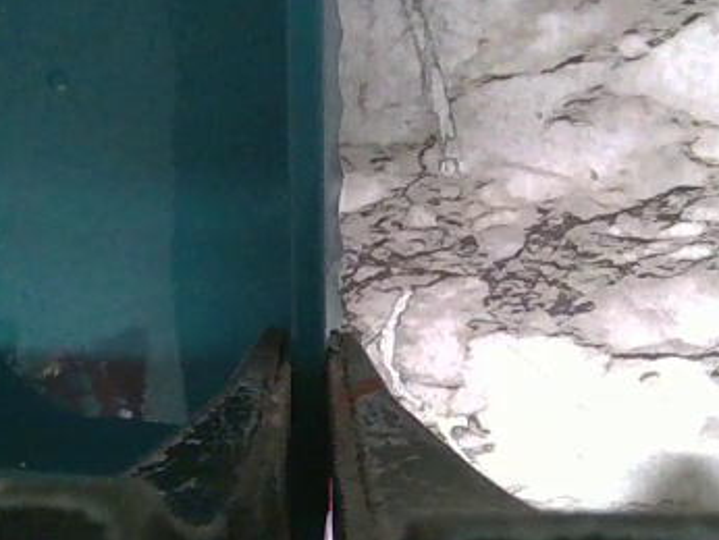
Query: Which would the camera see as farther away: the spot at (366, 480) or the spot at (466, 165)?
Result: spot at (466, 165)
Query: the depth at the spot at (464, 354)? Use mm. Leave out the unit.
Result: 199
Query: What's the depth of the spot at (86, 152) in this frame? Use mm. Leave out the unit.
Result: 200
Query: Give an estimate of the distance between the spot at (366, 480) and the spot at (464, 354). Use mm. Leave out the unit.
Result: 121
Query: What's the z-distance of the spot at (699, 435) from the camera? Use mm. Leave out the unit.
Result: 194
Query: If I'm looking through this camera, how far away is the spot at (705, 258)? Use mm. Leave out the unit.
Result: 187
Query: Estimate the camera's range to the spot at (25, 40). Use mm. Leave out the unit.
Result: 197
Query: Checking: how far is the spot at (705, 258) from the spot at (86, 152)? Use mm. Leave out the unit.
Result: 149
